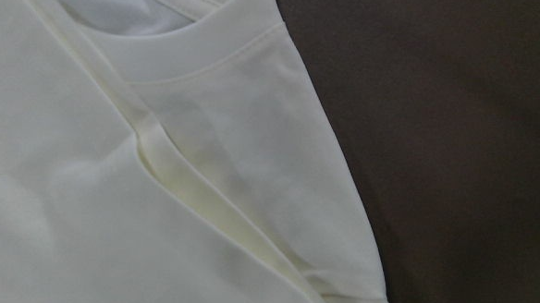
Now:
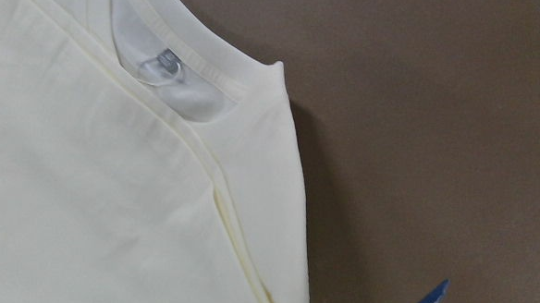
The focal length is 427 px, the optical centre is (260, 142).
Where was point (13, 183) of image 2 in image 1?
out of view
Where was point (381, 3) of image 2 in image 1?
out of view
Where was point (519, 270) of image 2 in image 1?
out of view
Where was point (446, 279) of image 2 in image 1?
out of view
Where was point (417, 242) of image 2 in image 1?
out of view
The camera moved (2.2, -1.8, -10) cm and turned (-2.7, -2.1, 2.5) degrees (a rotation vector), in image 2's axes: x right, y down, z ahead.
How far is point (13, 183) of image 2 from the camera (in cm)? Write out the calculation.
Same point in image 1: out of view, so can't triangulate
Depth ~ 32.2 cm
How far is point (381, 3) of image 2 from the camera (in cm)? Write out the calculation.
Same point in image 1: out of view, so can't triangulate
Depth ~ 25.4 cm
